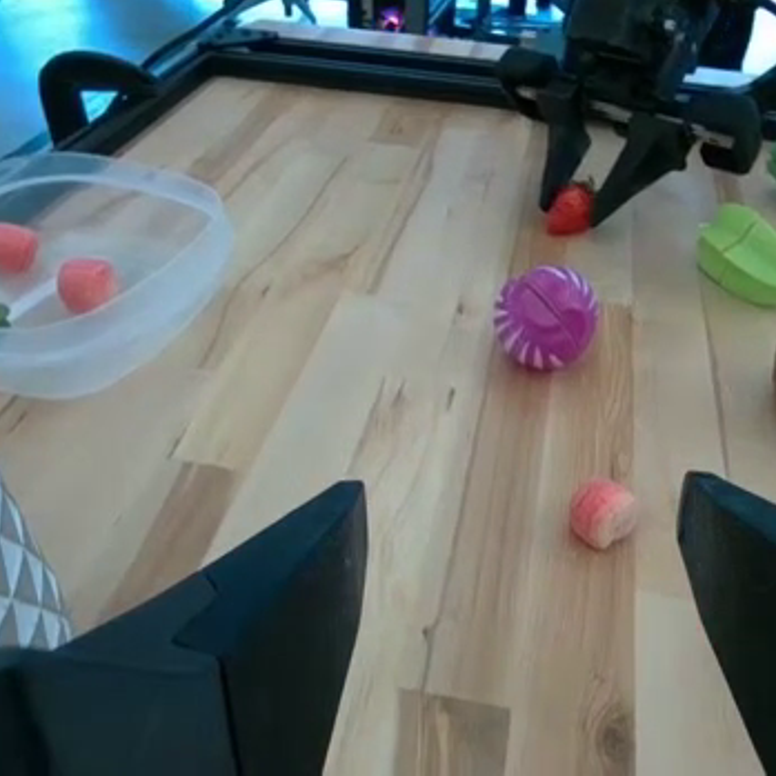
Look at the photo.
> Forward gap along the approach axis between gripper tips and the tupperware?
about 14.4 inches
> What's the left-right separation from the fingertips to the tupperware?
8.7 inches left
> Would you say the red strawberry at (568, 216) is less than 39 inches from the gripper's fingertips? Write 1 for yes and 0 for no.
1
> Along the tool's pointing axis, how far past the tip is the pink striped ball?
about 10.4 inches
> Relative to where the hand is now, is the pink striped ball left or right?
right
